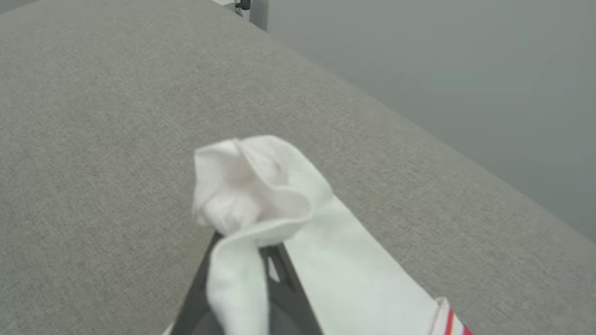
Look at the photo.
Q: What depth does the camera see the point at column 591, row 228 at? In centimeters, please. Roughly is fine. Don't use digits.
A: fifty-one centimetres
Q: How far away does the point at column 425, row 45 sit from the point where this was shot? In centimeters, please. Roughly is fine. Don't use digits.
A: fifty-five centimetres
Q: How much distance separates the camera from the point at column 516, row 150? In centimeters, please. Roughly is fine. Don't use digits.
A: fifty-three centimetres
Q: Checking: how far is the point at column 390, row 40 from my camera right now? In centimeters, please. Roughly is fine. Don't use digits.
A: fifty-eight centimetres
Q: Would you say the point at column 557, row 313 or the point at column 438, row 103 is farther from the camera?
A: the point at column 438, row 103
